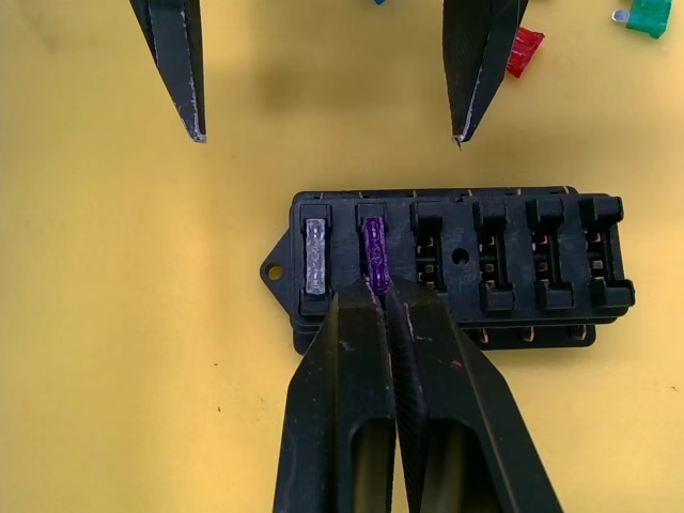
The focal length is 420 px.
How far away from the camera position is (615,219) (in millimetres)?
111

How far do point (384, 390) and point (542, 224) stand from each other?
7.6 centimetres

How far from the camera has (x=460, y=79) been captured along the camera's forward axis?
114mm

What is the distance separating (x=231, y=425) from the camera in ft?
0.398

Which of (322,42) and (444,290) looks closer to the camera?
(444,290)

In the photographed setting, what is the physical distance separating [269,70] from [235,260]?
0.068 meters

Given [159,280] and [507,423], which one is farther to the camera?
[159,280]

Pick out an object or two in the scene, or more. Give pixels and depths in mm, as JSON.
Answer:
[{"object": "red fuse", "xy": [521, 51], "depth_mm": 148}, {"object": "purple fuse", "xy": [372, 243], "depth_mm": 108}, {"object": "grey fuse", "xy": [317, 257], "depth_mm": 106}]

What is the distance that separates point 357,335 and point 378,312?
0.036 ft

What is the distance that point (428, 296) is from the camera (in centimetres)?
8.8

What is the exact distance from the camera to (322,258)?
106 millimetres

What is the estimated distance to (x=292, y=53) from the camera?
0.478 ft

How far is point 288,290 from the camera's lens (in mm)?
122

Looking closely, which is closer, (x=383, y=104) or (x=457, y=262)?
(x=457, y=262)

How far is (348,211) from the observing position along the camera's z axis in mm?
112

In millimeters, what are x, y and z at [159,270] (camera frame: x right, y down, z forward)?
(-56, 3, 128)

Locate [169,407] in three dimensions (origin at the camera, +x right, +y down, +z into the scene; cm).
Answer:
(-5.0, 4.2, 12.1)

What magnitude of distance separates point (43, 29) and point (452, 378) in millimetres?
171
